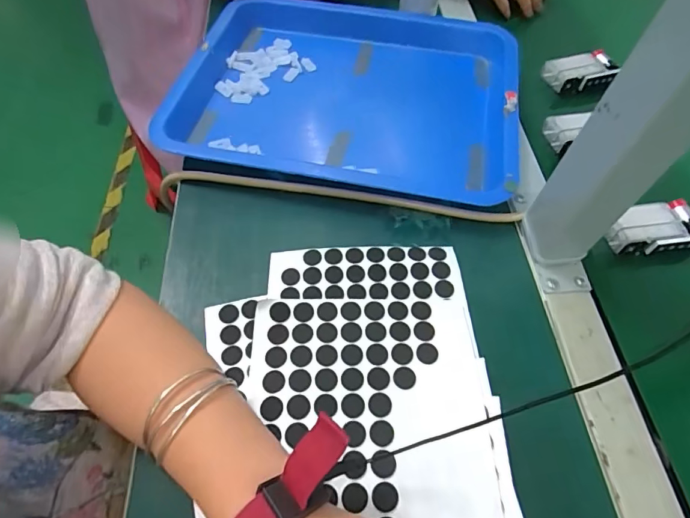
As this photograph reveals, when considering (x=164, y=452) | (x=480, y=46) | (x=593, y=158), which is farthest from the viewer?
(x=480, y=46)

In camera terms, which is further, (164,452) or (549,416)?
(549,416)

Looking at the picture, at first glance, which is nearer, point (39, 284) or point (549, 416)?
point (39, 284)

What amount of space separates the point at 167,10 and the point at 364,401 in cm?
66.0

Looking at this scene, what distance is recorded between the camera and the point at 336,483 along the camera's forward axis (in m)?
0.26

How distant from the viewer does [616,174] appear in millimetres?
263

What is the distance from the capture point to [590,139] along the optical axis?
0.27 meters

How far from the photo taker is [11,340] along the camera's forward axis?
0.25 meters

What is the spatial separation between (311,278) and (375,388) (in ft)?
0.33

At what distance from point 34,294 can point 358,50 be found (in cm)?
42.6

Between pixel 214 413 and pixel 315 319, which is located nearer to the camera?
pixel 214 413

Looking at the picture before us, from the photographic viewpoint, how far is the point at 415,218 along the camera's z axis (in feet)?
1.27

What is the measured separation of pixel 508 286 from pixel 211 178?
0.27 meters

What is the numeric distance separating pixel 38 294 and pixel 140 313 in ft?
0.19

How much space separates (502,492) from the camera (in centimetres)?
26.4

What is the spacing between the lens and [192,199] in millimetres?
401

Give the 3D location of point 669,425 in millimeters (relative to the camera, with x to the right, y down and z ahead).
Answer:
(494, 252, 683)

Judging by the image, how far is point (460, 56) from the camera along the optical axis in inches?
19.65

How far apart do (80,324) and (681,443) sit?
0.81m

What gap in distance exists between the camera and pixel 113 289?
290mm

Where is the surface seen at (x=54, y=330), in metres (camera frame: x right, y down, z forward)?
(-0.169, 0.041, 0.264)

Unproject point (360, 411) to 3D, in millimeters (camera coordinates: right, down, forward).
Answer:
(10, 95, 284)

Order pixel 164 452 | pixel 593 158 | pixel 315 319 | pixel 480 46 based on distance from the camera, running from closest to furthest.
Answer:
pixel 164 452
pixel 593 158
pixel 315 319
pixel 480 46
